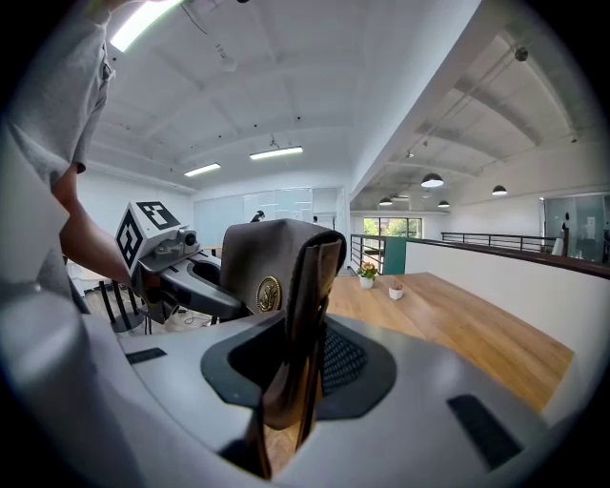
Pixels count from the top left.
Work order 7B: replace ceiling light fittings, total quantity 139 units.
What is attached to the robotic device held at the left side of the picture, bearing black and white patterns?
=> A cube with fiducial markers
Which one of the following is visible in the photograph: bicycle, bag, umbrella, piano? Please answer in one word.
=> Bag
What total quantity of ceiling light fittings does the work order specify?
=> 139 units
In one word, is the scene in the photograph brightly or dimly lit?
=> Brightly
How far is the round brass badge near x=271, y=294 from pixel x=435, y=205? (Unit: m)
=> 7.36 meters
